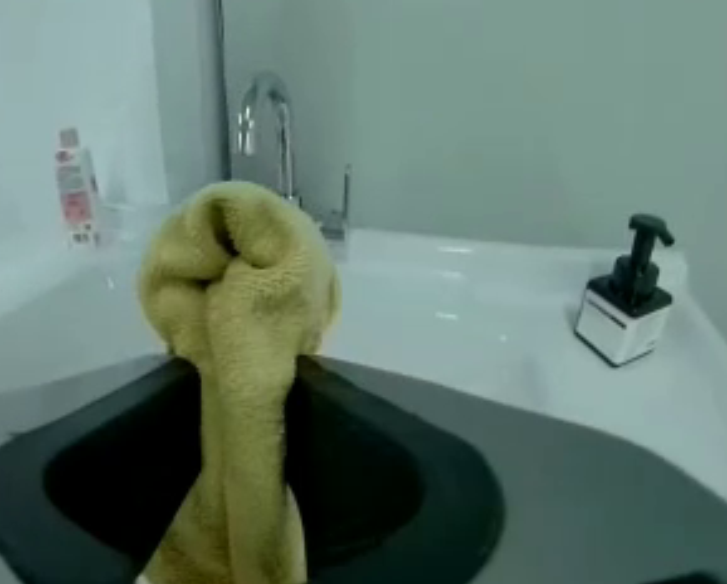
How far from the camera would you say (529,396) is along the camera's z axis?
0.395 metres

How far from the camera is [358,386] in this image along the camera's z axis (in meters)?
0.097

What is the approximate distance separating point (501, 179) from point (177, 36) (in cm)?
59.9

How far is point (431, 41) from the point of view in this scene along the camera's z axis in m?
0.518

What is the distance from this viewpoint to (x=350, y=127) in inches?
24.18

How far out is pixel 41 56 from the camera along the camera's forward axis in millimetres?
508

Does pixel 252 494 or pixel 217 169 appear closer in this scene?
pixel 252 494

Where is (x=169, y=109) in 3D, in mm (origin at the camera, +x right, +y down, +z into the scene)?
(-320, -301, 528)

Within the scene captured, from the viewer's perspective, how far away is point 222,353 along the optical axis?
3.64 inches

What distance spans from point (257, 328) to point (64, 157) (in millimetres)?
600

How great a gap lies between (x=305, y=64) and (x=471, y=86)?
0.282 metres

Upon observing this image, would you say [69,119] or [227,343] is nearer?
[227,343]

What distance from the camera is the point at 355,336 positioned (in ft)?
1.558

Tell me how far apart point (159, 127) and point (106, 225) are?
210 millimetres

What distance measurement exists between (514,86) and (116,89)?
0.675 meters

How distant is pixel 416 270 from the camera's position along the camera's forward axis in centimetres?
52.5

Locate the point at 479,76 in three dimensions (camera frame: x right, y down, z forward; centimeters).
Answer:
(19.4, -31.1, 53.1)

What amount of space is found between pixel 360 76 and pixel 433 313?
39.3 cm

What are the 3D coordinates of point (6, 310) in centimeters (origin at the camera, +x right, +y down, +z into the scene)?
(-46.2, 6.0, 37.4)

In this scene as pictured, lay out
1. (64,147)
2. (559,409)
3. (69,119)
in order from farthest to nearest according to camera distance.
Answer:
(69,119) → (64,147) → (559,409)

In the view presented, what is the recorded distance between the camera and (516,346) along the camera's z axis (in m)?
0.435

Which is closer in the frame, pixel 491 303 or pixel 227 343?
pixel 227 343

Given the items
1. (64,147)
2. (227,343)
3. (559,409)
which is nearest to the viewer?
(227,343)
